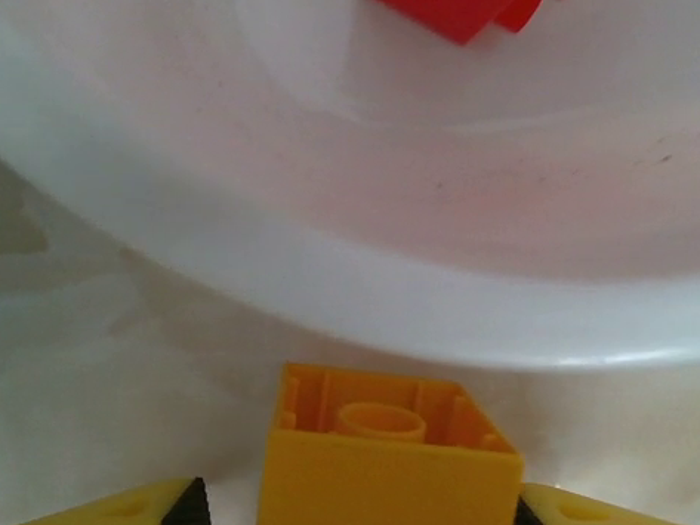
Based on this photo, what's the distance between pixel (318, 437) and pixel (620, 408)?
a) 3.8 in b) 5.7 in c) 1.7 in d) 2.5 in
d
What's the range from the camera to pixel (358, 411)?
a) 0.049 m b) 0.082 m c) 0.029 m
b
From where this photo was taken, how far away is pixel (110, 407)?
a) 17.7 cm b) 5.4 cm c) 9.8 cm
c
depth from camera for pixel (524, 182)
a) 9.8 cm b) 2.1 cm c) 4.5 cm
a
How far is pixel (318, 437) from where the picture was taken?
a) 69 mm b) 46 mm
a
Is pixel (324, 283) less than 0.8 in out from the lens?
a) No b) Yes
a
